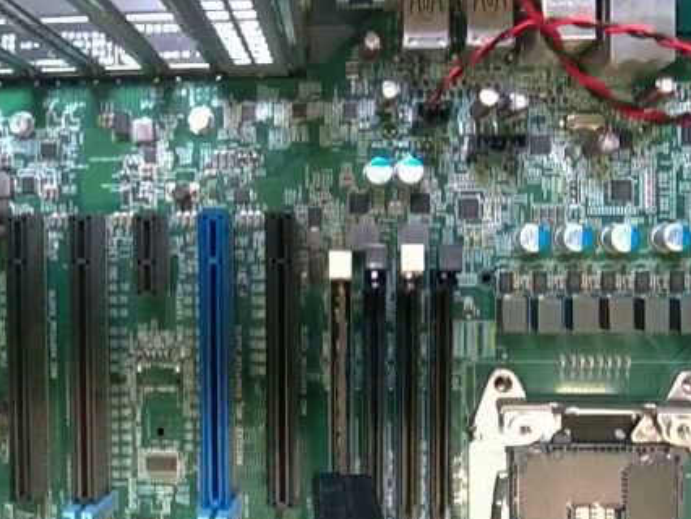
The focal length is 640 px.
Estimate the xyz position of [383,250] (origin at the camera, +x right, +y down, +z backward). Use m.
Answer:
(0.010, -0.003, -0.182)

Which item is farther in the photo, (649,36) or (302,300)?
(302,300)

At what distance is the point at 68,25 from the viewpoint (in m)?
0.15

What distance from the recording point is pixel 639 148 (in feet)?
0.66

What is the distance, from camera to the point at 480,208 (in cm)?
20.1

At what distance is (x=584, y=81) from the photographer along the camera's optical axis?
192mm

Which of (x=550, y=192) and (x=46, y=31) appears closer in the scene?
(x=46, y=31)

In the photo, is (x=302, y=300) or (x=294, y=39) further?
(x=302, y=300)

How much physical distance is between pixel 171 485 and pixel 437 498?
0.08 meters

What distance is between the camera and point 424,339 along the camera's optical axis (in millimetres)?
202

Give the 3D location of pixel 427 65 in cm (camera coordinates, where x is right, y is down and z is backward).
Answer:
(2.5, -6.0, -20.0)

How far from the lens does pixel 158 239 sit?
19.3cm

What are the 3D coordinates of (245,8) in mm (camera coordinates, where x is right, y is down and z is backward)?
(-23, -57, -142)

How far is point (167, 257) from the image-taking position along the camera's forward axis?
199 millimetres

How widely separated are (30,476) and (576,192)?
191 mm

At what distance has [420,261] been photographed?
18.2cm

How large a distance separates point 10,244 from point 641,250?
0.20m

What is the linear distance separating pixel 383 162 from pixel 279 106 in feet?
0.13

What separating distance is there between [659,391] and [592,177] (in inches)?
2.71

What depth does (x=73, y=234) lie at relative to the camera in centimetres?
19.1
